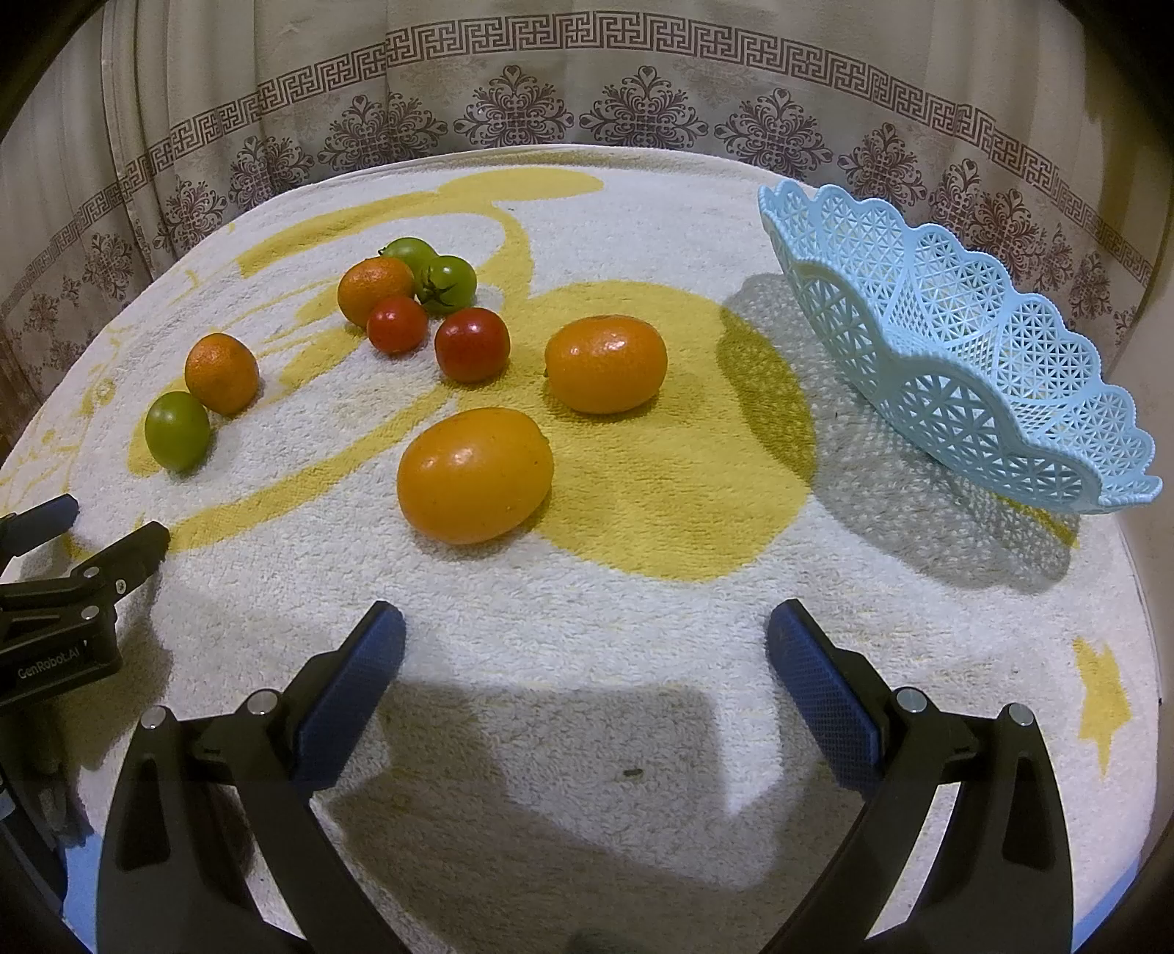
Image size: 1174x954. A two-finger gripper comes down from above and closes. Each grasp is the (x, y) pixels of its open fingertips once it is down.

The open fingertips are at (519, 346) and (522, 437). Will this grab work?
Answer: No

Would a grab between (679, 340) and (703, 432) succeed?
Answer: No

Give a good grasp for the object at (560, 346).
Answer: [[520, 371], [688, 399]]

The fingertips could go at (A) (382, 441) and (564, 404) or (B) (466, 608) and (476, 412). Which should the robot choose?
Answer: B

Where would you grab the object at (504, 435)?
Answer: [[379, 520], [588, 476]]

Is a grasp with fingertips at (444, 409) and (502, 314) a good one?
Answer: Yes

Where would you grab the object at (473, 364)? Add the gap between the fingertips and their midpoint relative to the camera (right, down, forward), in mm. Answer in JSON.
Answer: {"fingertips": [[412, 374], [537, 340]], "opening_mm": 51, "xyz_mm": [-41, -49, 167]}

